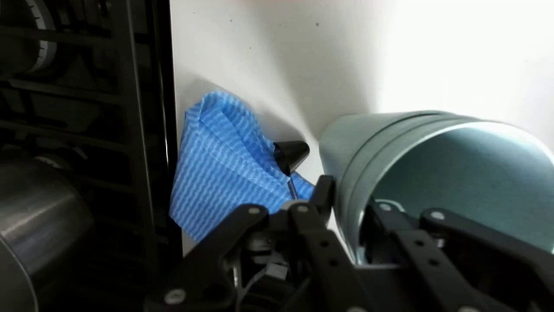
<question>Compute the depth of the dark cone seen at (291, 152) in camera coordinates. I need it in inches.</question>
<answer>11.4 in</answer>
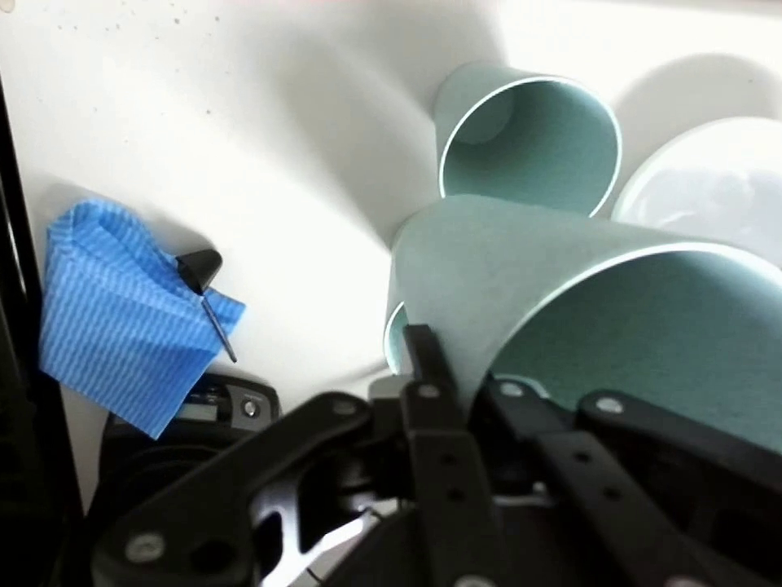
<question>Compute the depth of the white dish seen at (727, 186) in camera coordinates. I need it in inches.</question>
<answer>16.4 in</answer>
